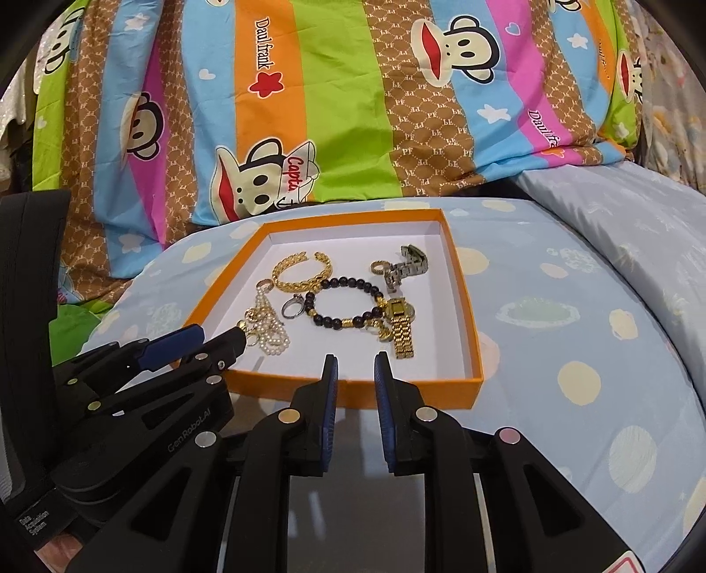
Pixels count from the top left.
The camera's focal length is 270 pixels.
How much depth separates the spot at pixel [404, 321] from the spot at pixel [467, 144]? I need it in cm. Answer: 18.8 cm
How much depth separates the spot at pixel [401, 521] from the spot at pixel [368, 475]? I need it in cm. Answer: 2.2 cm
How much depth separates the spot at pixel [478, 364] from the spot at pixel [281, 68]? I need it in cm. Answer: 24.9 cm
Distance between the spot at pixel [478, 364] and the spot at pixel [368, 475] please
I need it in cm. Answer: 8.1 cm
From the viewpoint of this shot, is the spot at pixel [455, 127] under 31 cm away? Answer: no
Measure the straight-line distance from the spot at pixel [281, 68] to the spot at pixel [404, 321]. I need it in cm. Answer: 53.2 cm
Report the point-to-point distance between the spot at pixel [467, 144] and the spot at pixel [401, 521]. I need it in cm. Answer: 48.0 cm
